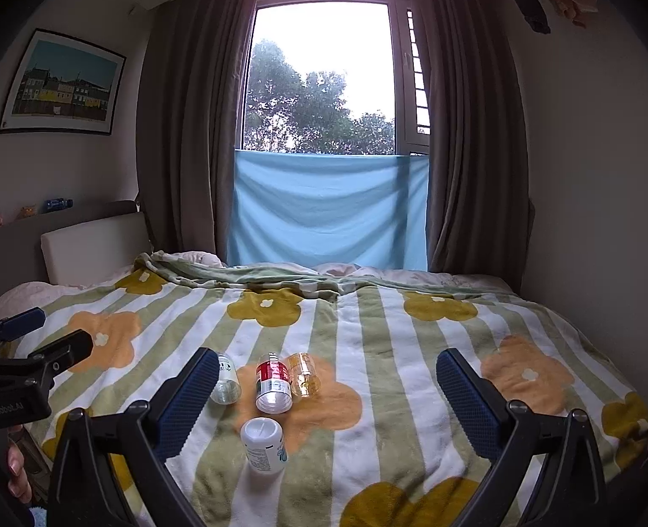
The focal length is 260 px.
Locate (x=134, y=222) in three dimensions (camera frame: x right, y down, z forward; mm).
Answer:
(-988, -229, 1086)

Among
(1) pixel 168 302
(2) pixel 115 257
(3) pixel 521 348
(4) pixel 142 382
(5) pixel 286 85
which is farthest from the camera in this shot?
(5) pixel 286 85

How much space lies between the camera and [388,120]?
1251mm

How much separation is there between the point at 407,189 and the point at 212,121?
1.06 meters

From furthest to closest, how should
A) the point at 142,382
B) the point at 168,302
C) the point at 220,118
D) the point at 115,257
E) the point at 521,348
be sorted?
the point at 220,118
the point at 115,257
the point at 168,302
the point at 521,348
the point at 142,382

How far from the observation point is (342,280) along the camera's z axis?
956 mm

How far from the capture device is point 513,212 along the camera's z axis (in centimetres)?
106.8

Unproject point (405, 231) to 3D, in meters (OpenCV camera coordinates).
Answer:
(0.437, -0.177, 1.356)

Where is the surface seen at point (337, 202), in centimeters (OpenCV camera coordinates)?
(7.1, -31.9, 133.5)

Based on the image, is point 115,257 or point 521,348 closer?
point 521,348

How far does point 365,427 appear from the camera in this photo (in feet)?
1.23

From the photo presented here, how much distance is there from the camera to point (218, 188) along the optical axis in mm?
1194

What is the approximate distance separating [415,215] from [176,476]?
1.42m

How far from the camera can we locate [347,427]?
377 mm

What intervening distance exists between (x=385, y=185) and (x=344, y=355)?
0.98m

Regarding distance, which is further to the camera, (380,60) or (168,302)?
(380,60)

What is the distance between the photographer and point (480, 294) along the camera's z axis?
0.90m

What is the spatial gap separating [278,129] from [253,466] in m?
1.45

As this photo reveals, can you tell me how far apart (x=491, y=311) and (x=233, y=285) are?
90.3 cm

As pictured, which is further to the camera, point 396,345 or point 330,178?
point 330,178

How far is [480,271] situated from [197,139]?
5.179 ft

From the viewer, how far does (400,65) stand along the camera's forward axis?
1.11 metres

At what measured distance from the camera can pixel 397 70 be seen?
1125mm
